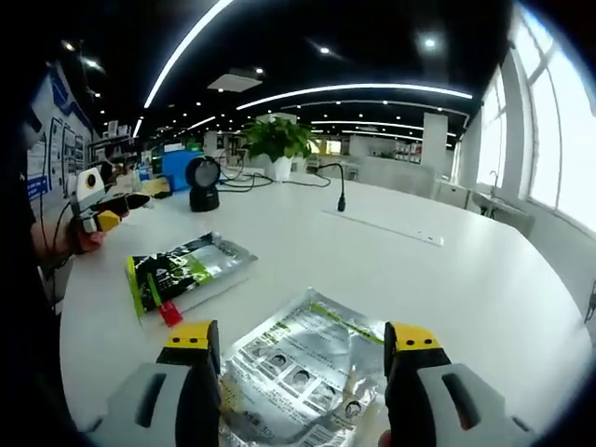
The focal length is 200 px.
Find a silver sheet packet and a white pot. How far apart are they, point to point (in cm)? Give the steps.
Silver sheet packet: pixel (303, 377), depth ≈ 10.8 cm
White pot: pixel (277, 171), depth ≈ 91.3 cm
Offset across the image ≈ 40.9 cm
Depth offset = 91.3 - 10.8 = 80.5 cm
Distance = √(offset across the image² + depth offset²) = √(40.9² + 80.5²) = 90.3 cm
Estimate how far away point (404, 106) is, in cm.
387.3
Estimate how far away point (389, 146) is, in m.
4.733
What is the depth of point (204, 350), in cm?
6.6
